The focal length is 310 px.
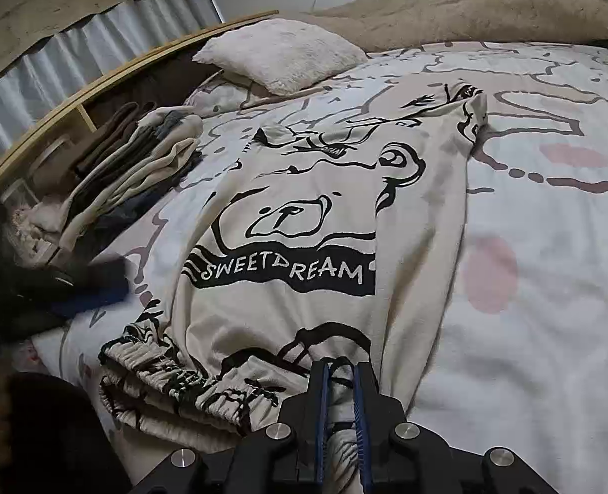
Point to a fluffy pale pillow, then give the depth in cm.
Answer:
[279, 52], 69.2 cm

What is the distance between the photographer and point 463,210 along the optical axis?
0.16 meters

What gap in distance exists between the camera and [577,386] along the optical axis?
2.65 inches

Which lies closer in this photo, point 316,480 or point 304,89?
point 316,480

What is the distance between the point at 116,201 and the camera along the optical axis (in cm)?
40.0

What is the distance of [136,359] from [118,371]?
0.049 feet

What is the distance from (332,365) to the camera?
0.12 m

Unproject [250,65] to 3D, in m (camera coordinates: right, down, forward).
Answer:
(-0.150, -0.475, 0.693)

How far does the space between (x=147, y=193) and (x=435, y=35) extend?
2.971ft

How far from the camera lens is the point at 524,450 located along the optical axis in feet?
0.21

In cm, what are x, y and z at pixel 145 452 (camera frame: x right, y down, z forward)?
(-9.0, 10.4, 12.1)

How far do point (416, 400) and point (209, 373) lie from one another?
0.09 m

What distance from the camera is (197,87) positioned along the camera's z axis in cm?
92.6

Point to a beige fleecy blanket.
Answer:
(489, 15)

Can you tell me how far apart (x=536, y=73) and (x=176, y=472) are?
64.6 cm

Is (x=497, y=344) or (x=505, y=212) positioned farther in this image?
(x=505, y=212)

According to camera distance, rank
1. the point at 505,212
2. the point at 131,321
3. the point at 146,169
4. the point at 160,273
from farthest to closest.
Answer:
the point at 146,169 > the point at 160,273 > the point at 131,321 > the point at 505,212

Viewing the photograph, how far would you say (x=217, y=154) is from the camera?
0.53 metres

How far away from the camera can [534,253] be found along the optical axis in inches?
4.78
